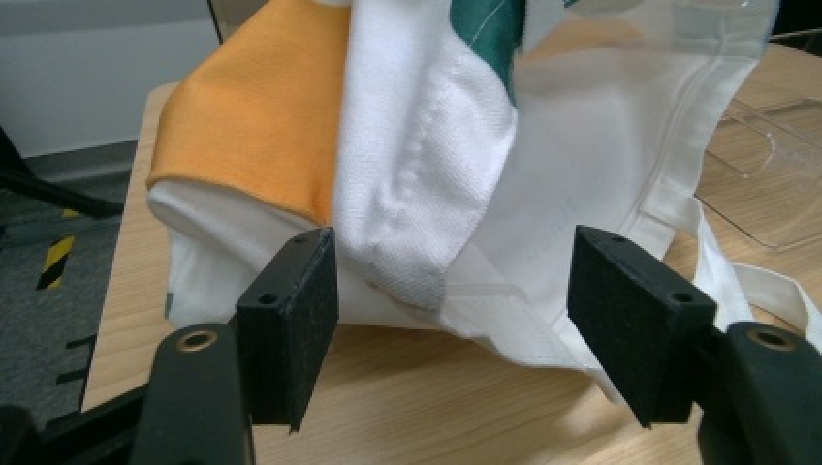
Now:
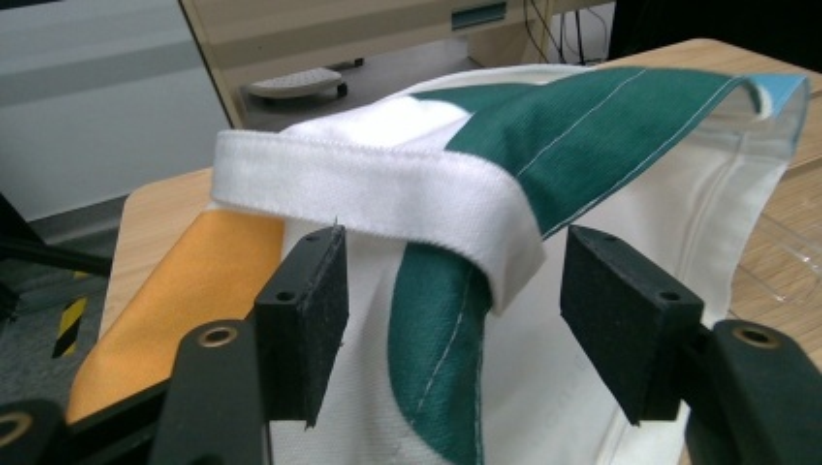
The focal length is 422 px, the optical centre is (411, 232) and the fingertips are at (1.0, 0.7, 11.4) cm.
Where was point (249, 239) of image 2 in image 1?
[314, 20]
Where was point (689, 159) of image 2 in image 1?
[674, 62]
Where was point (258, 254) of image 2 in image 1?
[321, 34]
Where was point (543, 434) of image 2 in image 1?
[537, 253]
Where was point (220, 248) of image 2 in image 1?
[289, 23]
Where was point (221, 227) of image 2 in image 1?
[292, 6]
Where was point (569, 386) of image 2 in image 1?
[561, 219]
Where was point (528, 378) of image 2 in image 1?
[526, 209]
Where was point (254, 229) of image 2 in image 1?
[320, 13]
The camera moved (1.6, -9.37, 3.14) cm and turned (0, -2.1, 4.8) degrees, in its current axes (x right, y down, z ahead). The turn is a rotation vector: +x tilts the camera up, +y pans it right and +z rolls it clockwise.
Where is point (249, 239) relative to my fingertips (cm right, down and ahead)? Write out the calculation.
Match in image 1: (314, 20)
Lens distortion: small
With the camera's turn undone = (314, 20) rotated by (0, 2.1, -4.8) degrees = (313, 30)
Disparity in y = 30 - 239 = -209 px
Pixels from centre = 30 - 232 = -202 px
Depth = (focal length × move down - pixels from centre × move ahead) / disparity = (422 × (-9.37) - (-202) × 3.14) / (-209) = (-3954.14 - (-634.28)) / (-209) = -3319.86 / (-209) = 15.9 cm
Right of the camera = (x - centre x) × depth / focal length = (249 - 411) × 15.9 / 422 = -6.1 cm
Down from the camera = (y - centre y) × depth / focal length = (239 - 232) × 15.9 / 422 = 0.3 cm
Offset = (right, down, depth) - fingertips = (-6.1, 0.3, 15.9) - (1.0, 0.7, 11.4) = (-7.1, -0.4, 4.5) cm
Would the fingertips close on that exact spot? no
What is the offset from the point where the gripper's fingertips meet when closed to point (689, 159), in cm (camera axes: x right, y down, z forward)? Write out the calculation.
Match in image 1: (674, 62)
Lens distortion: small
With the camera's turn undone = (674, 62) rotated by (0, 2.1, -4.8) degrees = (680, 35)
Disparity in y = 35 - 159 = -124 px
Pixels from centre = 35 - 232 = -197 px
Depth = (focal length × move down - pixels from centre × move ahead) / disparity = (422 × (-9.37) - (-197) × 3.14) / (-124) = (-3954.14 - (-618.58)) / (-124) = -3335.56 / (-124) = 26.9 cm
Right of the camera ≈ 17.9 cm
Down from the camera ≈ -4.7 cm
Offset = (right, down, depth) - fingertips = (17.9, -4.7, 26.9) - (1.0, 0.7, 11.4) = (16.9, -5.4, 15.5) cm
Would the fingertips close on that exact spot? no
